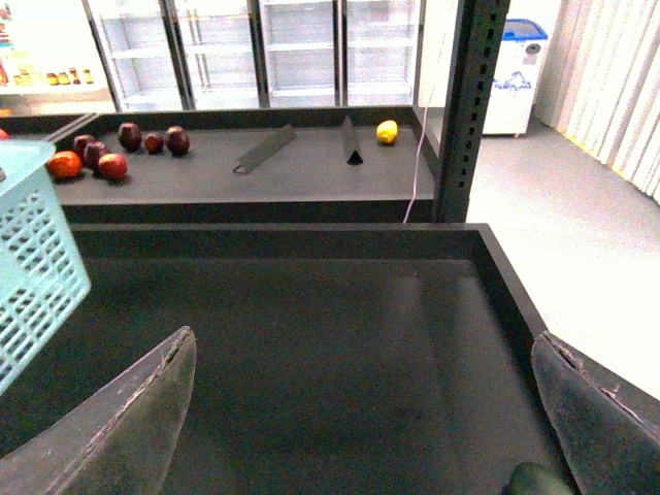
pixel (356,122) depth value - 1502 mm
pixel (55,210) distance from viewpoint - 448 mm
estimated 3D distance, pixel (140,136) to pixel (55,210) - 1069 mm
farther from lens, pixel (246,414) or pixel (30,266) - pixel (246,414)
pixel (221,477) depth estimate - 467 mm
